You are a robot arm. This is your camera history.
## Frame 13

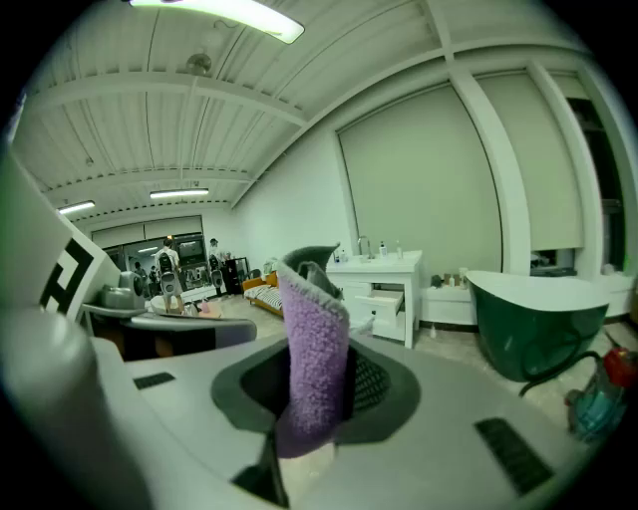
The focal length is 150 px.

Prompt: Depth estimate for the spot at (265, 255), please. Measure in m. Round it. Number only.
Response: 3.3

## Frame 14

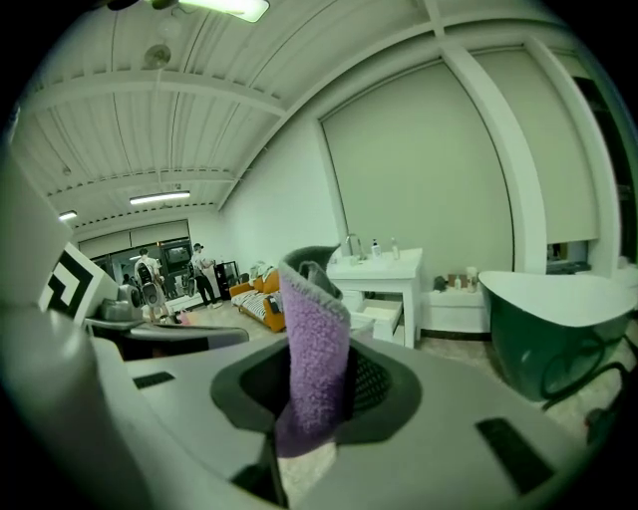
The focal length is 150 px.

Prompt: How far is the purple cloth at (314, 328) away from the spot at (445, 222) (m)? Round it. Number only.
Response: 1.4

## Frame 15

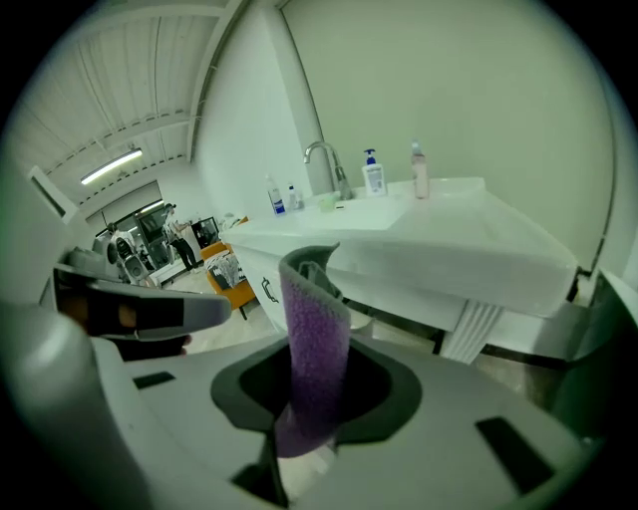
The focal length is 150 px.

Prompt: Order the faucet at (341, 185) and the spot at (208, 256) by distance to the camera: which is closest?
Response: faucet at (341, 185)

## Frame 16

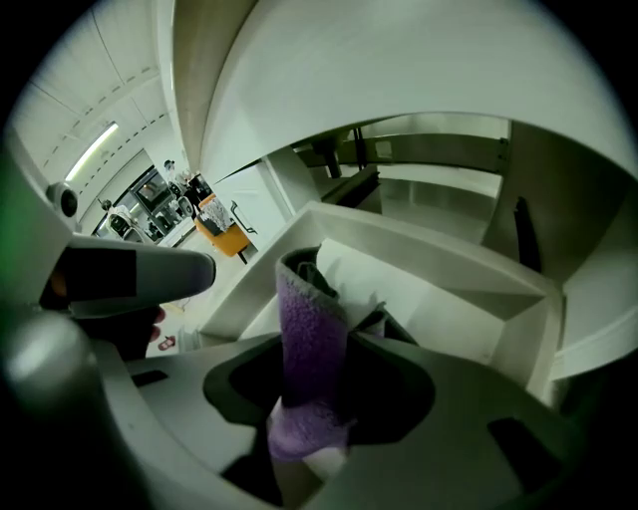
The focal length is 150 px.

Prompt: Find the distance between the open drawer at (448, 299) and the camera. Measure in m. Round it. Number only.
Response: 0.1

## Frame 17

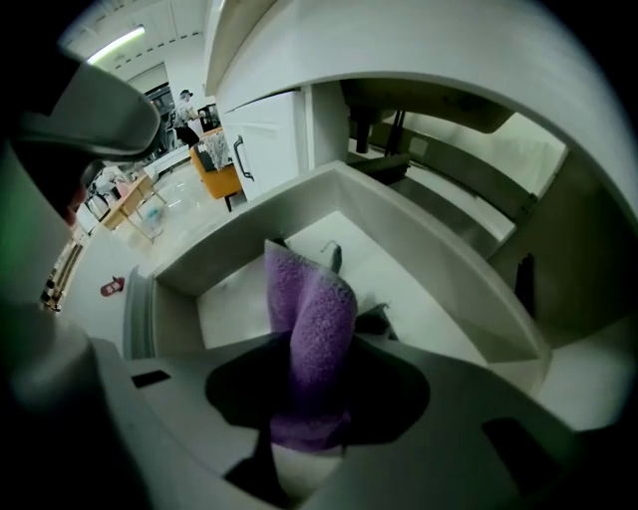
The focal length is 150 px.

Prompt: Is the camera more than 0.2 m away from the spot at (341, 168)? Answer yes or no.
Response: no

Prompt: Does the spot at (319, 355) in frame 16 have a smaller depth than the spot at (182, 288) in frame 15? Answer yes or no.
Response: yes

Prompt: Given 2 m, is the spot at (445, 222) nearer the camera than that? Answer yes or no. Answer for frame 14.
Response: yes

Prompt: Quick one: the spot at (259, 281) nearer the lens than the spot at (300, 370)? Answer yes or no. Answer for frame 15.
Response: no

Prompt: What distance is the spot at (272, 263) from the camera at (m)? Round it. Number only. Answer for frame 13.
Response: 2.7

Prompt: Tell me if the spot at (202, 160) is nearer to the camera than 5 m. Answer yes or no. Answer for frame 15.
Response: yes

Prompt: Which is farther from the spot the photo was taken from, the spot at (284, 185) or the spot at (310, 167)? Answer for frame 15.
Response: spot at (284, 185)

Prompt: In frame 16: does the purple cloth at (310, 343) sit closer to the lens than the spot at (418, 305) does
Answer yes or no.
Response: yes

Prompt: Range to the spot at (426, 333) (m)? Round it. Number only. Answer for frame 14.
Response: 1.1

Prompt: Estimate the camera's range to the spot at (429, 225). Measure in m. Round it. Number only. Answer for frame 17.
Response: 0.1

